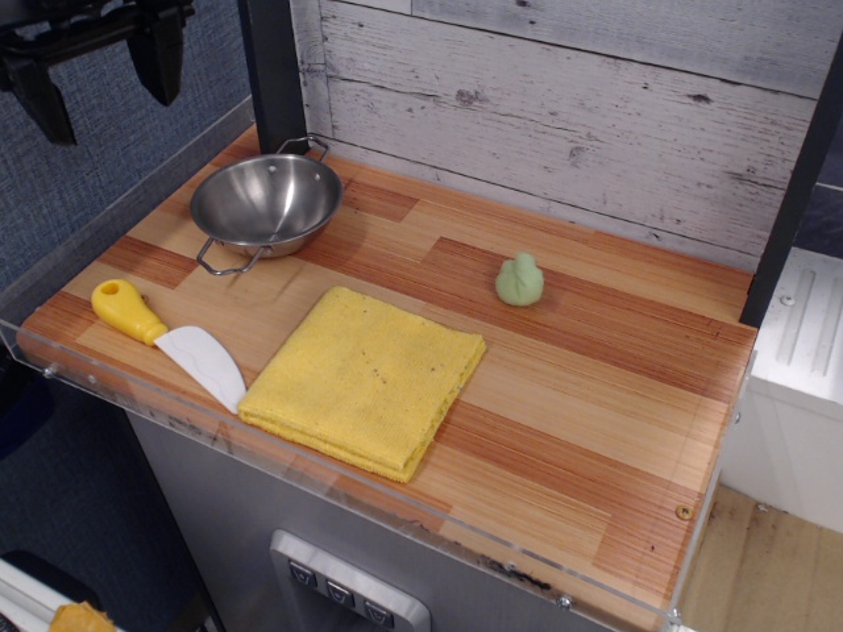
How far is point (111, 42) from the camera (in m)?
0.365
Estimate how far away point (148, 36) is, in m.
0.373
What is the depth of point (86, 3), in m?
0.337
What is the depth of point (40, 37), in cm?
34.9
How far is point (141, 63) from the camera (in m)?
0.398
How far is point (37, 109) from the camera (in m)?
0.352
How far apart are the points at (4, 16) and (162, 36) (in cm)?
6.7
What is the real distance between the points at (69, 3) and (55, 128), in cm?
5.9
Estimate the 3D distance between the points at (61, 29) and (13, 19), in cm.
2.9
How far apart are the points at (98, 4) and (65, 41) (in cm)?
2.5
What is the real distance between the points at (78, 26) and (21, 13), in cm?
3.0
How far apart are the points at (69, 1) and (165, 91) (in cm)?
6.7
